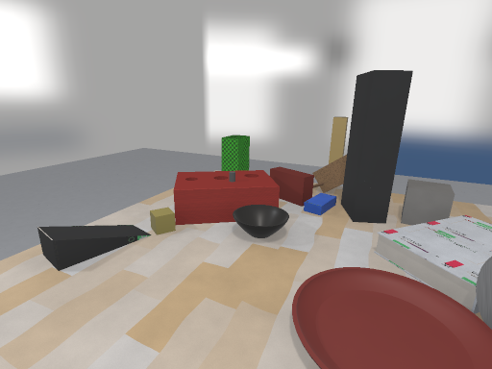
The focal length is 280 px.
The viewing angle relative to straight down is 73 degrees.
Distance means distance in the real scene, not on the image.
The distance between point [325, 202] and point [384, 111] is 17.2 cm.
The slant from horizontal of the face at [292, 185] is 90 degrees.
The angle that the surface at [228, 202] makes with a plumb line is 0 degrees.
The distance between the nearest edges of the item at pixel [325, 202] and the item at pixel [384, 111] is 1.1 cm.
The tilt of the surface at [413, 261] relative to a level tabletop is 90 degrees.
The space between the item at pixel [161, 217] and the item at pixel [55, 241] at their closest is 0.6 cm.
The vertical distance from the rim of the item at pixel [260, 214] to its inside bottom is 2.7 cm.
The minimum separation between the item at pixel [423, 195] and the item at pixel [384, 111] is 2.6 cm.
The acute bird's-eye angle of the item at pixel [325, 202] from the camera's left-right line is 51 degrees.
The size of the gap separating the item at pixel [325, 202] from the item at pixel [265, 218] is 8.2 cm.
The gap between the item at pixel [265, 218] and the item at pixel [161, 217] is 8.4 cm.
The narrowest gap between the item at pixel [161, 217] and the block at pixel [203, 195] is 0.6 cm.
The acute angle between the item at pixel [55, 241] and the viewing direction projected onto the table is 39 degrees.
